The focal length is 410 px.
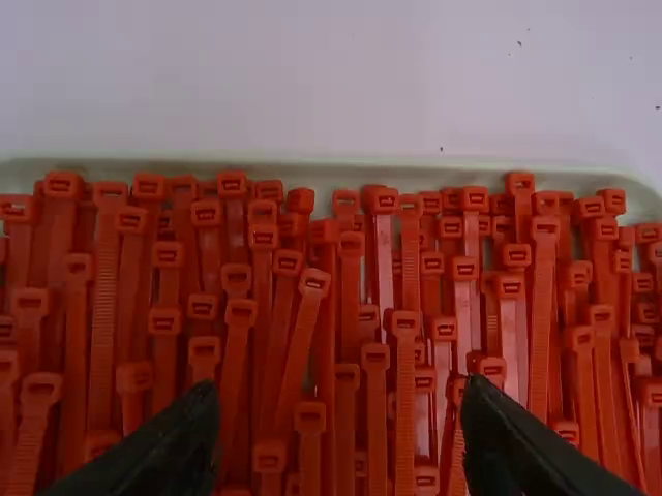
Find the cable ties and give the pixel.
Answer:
[310, 311]

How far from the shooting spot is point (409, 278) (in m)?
0.139

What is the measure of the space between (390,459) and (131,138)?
138mm

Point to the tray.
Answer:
[310, 168]

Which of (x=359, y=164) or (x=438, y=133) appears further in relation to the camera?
(x=438, y=133)

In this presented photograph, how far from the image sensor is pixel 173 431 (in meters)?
0.069

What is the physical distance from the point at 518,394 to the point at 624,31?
0.174m

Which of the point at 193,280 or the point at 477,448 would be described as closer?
the point at 477,448

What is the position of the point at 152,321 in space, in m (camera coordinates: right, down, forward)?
(-0.056, 0.021, 0.119)

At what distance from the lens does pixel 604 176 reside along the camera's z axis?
0.515 feet

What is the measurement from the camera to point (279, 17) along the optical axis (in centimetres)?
15.6

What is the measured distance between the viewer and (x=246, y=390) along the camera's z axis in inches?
4.88

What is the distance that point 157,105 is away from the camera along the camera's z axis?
0.467ft

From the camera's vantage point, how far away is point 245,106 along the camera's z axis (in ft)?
0.485

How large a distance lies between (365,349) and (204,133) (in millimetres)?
93

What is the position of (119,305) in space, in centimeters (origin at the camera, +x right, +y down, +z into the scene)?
(-6.7, 1.6, 12.1)

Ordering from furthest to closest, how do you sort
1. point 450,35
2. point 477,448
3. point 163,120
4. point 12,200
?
point 450,35 > point 163,120 > point 12,200 > point 477,448

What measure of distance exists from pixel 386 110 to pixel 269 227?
70 millimetres

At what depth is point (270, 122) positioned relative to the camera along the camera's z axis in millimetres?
148
